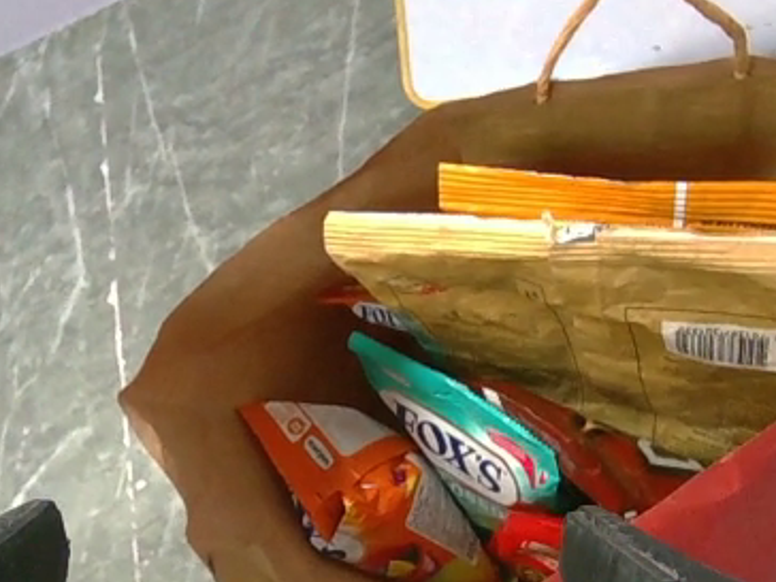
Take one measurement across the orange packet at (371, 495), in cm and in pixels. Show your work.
Physical span ≈ 7.4 cm
Edges: (310, 537), (426, 460)
Span in the image = √((426 - 310)² + (537 - 460)²) = 139 px
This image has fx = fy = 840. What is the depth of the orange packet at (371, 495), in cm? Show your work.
Depth = focal length · physical span / span in the image = 840 · 7.4 / 139 = 44.7 cm
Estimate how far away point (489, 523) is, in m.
0.454
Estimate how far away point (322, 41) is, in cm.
66.6
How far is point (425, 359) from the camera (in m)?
0.451
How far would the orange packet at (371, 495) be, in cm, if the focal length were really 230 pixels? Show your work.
Depth = focal length · physical span / span in the image = 230 · 7.4 / 139 = 12.2 cm
